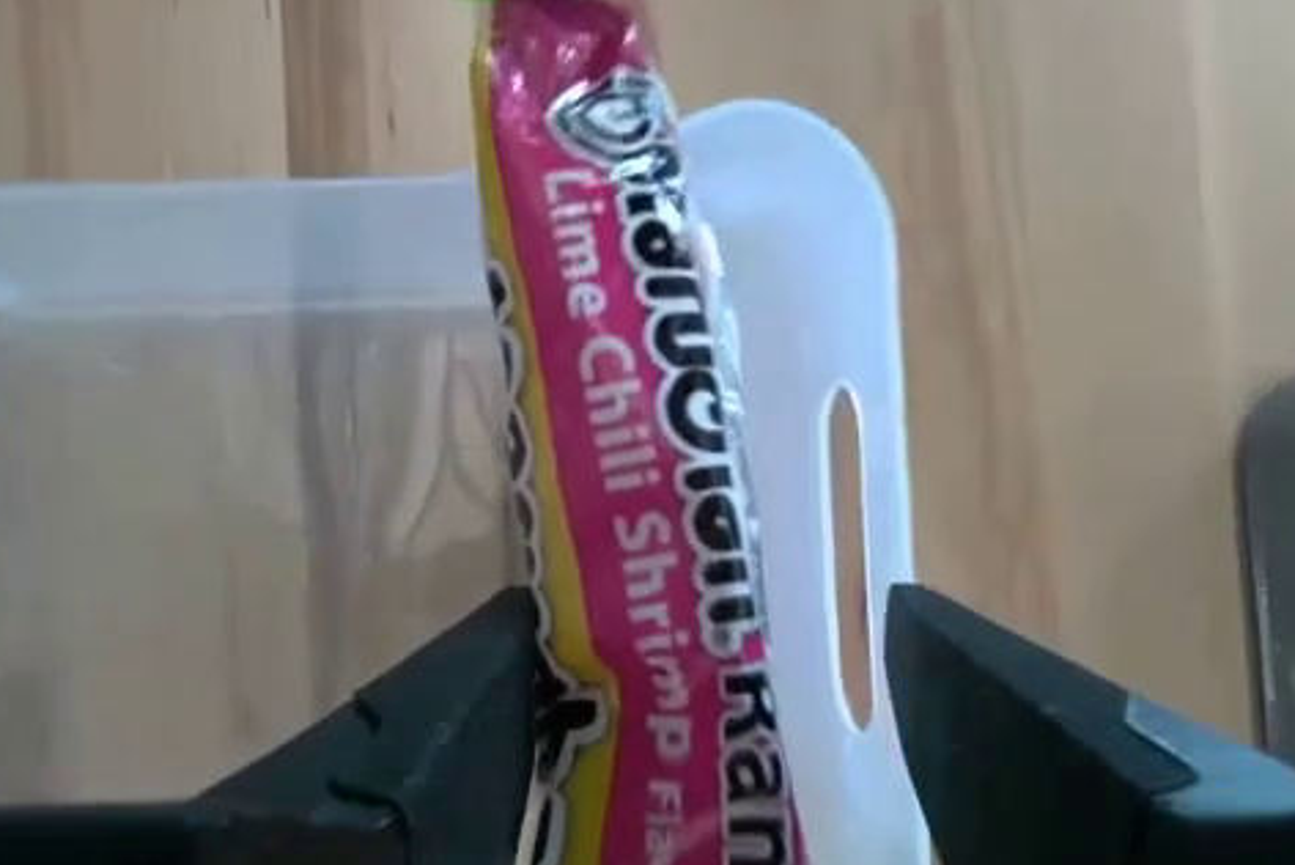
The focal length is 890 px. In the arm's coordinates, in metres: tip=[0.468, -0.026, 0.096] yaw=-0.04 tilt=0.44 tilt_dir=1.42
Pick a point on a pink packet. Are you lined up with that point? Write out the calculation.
Pink packet: at (610, 498)
Spot straight below the gripper: (728, 620)
Gap right in the image ≈ -0.015 m
Gap up in the image ≈ 0.013 m
Image right, in the arm's axes = (cos(yaw), sin(yaw)) = (cos(-0.04), sin(-0.04)) = (0.999, -0.040)
Image up, in the arm's axes = (-sin(yaw), cos(yaw)) = (0.040, 0.999)
Move = gap right × image right + gap up × image up = -0.015 × (0.999, -0.040) + 0.013 × (0.040, 0.999) = (-0.014, 0.014) m
Target = tip + move = (0.468, -0.026) + (-0.014, 0.014) = (0.454, -0.012) m
Distance to move = √((-0.014)² + 0.014²) = 0.01980 m
Lined up (within 0.02 m)? 0.01980 < 0.02, so yes
